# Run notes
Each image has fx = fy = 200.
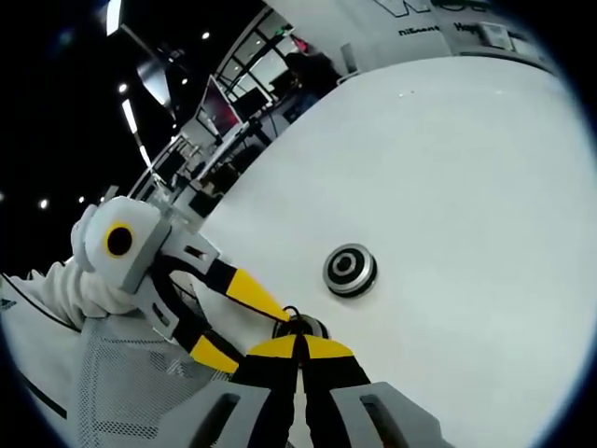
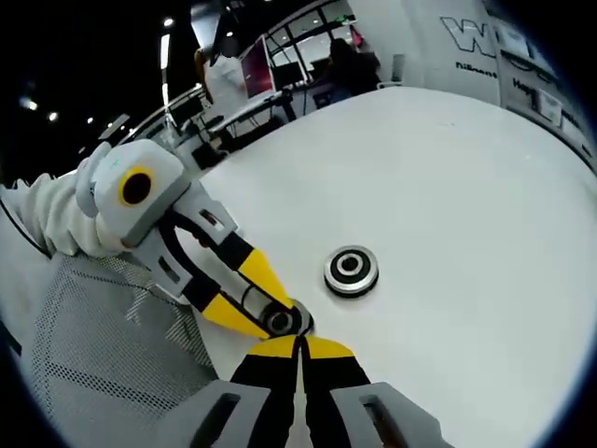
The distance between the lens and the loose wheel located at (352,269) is 14.5cm.
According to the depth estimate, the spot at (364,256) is 14.9cm from the camera.
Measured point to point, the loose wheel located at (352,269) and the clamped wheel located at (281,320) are 6.5cm apart.
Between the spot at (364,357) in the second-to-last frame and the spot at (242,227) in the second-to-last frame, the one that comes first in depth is the spot at (364,357) in the second-to-last frame.
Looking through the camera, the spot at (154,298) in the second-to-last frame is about 12.2cm away.
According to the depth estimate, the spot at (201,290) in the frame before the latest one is 30.9cm from the camera.
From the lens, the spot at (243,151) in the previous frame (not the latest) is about 200.3cm away.
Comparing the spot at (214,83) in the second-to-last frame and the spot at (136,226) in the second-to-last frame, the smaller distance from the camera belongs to the spot at (136,226) in the second-to-last frame.
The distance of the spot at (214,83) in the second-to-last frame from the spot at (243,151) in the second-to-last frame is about 164.7cm.
